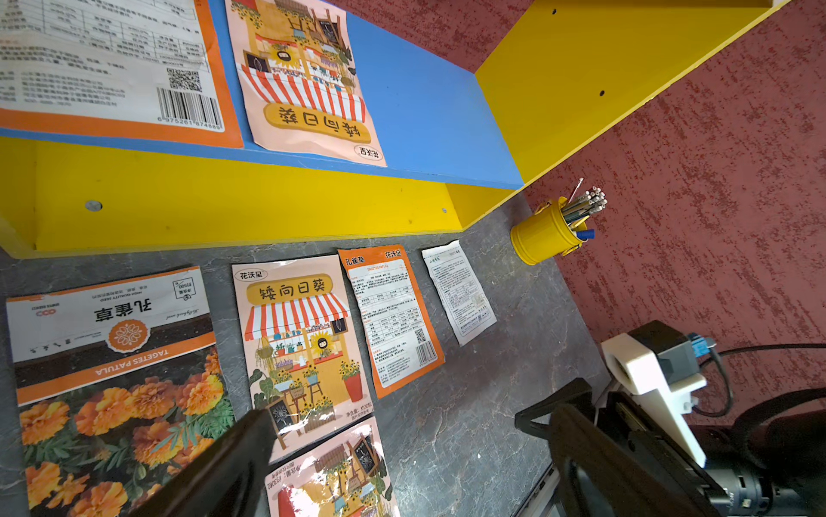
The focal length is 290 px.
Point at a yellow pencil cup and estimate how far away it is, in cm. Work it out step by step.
Pixel: (543, 238)
Endpoints: (514, 247), (566, 224)
Span in the image = √((566 − 514)² + (247 − 224)²) = 57 px
Real span ≈ 10.8 cm
Distance = focal length × real span / span in the image = 290 × 10.8 / 57 = 54.9 cm
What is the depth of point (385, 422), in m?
0.323
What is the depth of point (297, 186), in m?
0.359
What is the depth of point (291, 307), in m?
0.312
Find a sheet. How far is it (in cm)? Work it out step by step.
Pixel: (308, 383)
Endpoints: (246, 364), (356, 338)
Span in the image = √((356 − 246)² + (364 − 338)²) = 113 px
Real span ≈ 11.1 cm
Distance = focal length × real span / span in the image = 290 × 11.1 / 113 = 28.5 cm
